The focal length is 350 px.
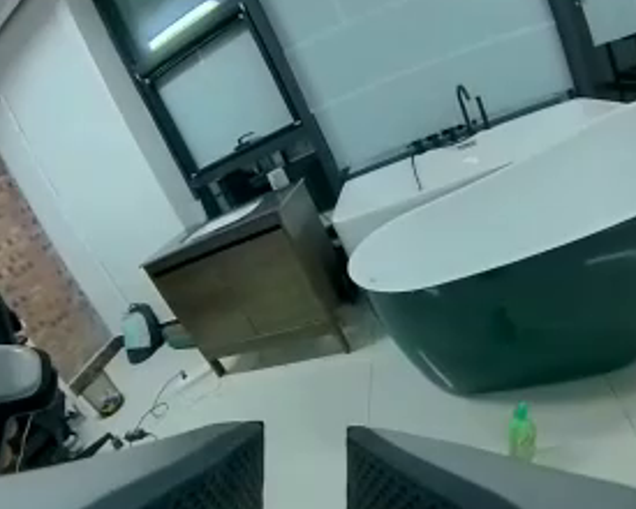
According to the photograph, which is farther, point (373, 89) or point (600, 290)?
point (373, 89)

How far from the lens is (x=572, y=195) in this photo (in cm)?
108.4

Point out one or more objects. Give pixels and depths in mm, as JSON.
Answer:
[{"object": "bottle", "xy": [521, 431], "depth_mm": 698}]

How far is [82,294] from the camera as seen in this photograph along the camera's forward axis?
2521mm

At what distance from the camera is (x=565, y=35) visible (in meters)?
1.497

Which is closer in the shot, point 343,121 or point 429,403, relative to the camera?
point 429,403

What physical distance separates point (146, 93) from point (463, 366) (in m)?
2.297

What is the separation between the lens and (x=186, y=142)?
2153mm

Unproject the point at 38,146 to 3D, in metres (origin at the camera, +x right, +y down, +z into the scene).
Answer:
(-1.975, -0.767, 2.013)

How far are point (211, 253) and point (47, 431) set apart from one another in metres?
0.959

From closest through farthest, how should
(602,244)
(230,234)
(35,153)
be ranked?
1. (602,244)
2. (230,234)
3. (35,153)

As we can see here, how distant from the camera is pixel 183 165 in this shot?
2.189 m

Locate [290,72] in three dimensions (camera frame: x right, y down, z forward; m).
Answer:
(-0.153, -1.027, 1.840)

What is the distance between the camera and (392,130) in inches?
76.17

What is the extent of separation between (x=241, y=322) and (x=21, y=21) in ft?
8.012

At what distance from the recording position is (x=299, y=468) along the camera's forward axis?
1046 millimetres

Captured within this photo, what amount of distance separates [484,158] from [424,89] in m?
0.534

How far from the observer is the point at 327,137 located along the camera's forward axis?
79.40 inches
